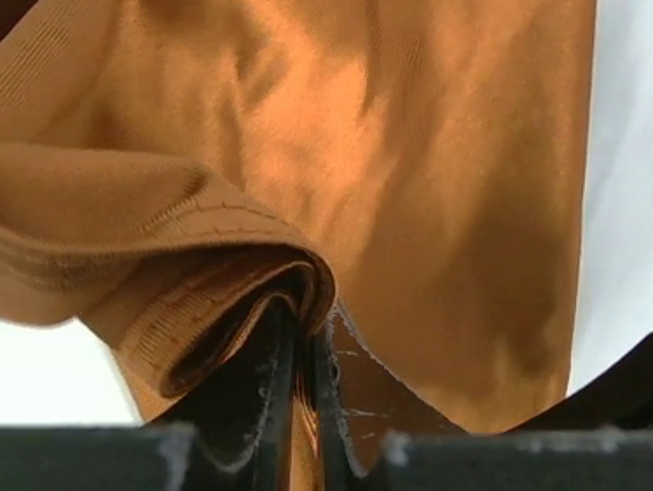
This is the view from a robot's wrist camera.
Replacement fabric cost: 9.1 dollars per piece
closer one? pixel column 618, row 318 / pixel column 88, row 177 -> Pixel column 88, row 177
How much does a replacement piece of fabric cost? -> 9.1 dollars
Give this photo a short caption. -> Gripper pinching orange-brown fabric
In terms of distance from the camera, does pixel column 547, row 257 exceed the cloth at column 358, row 100? Write 1 for yes and 0 for no. -> 1
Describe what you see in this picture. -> A dark gripper pinches a folded piece of shiny orange-brown fabric with stitched edges, against a white background.
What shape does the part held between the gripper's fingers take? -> It is bunched into a rounded, curled fold.
Estimate the camera's range to pixel column 362, row 133. Measure in mm. -> About 199mm
